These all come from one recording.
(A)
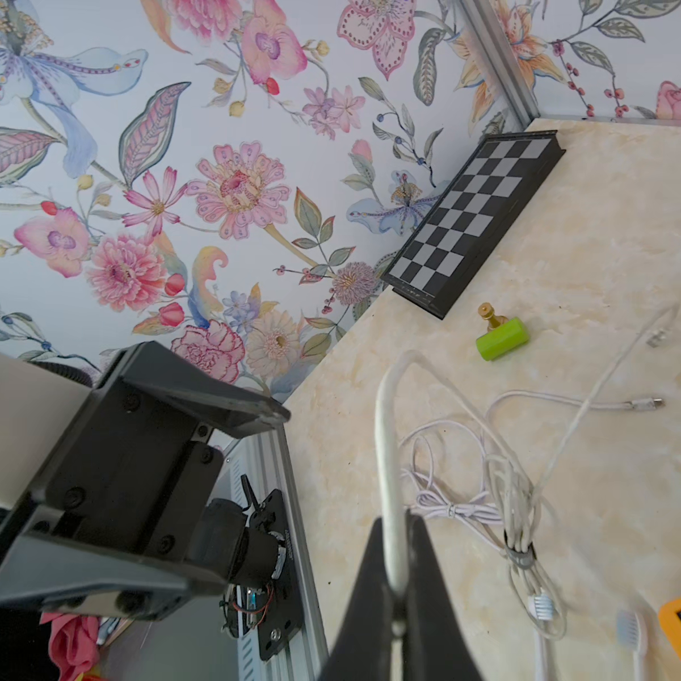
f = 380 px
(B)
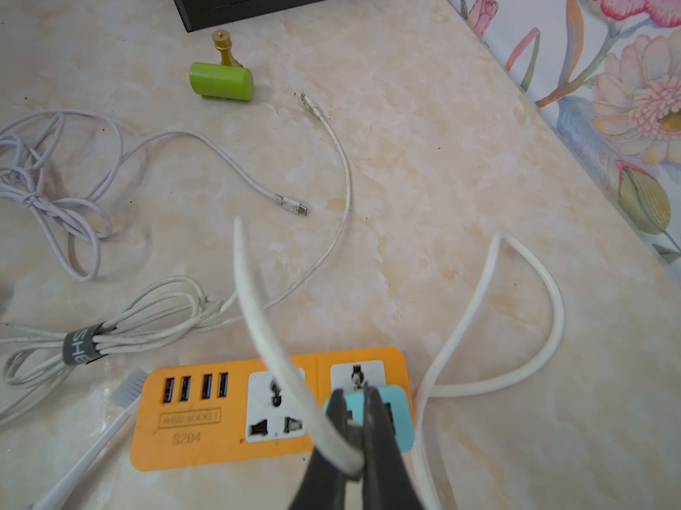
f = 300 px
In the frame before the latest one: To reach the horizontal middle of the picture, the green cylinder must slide left.
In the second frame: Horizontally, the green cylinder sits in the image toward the left.
